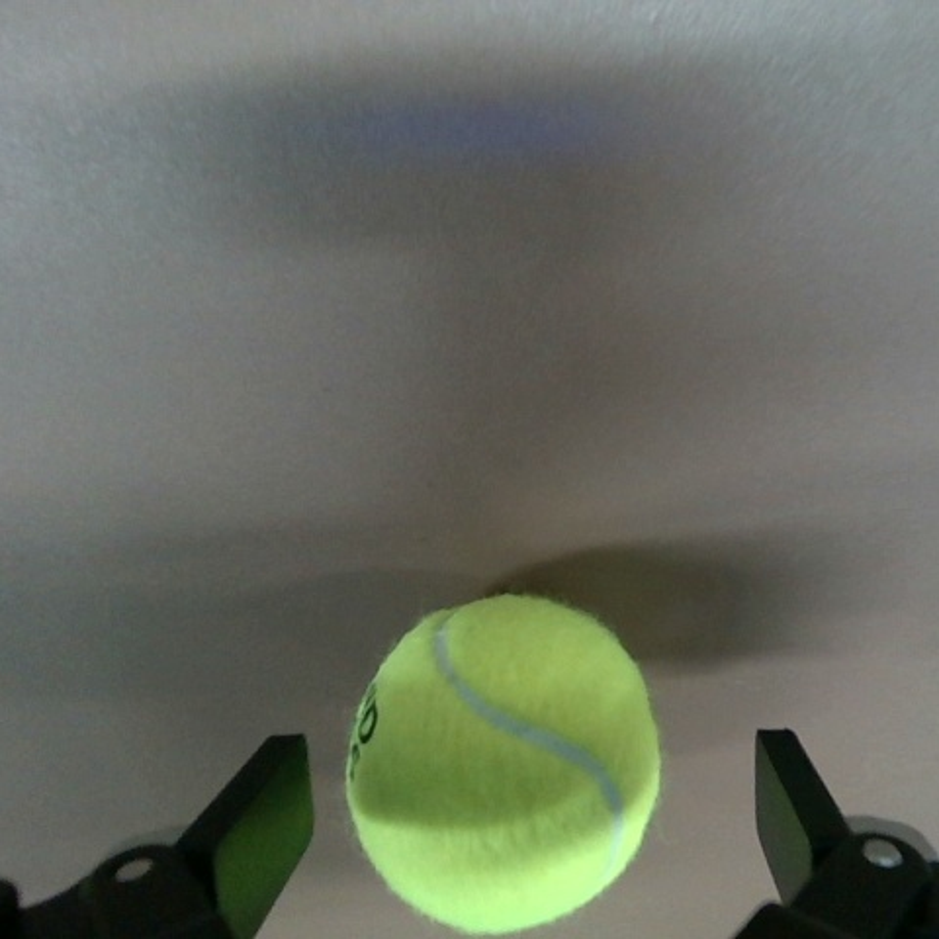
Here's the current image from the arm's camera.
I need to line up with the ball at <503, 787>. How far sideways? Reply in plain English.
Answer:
Looks like 0.4 centimetres left.
